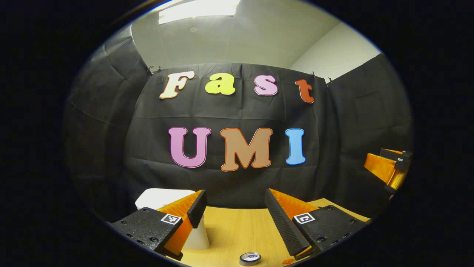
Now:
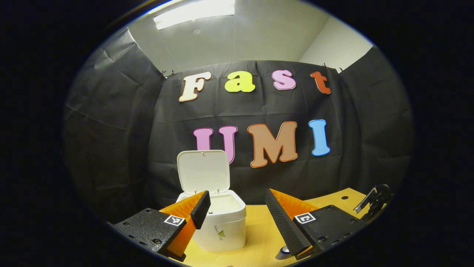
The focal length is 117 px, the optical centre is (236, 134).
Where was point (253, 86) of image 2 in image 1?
[233, 90]
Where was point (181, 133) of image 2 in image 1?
[157, 130]
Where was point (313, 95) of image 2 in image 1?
[294, 103]
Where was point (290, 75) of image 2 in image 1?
[273, 81]
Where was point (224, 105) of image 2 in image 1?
[201, 105]
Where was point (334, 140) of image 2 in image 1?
[310, 150]
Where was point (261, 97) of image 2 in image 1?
[239, 101]
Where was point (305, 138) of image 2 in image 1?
[280, 146]
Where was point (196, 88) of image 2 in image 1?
[177, 86]
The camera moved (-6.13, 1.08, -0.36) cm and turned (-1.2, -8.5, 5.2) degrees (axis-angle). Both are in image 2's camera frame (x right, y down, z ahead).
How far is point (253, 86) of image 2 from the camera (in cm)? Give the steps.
Same point in image 1: (233, 90)
Lens distortion: too large to triangulate
Estimated depth ≈ 79.3 cm
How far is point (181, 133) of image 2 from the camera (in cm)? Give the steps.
Same point in image 1: (157, 130)
Lens distortion: too large to triangulate
Estimated depth ≈ 78.7 cm
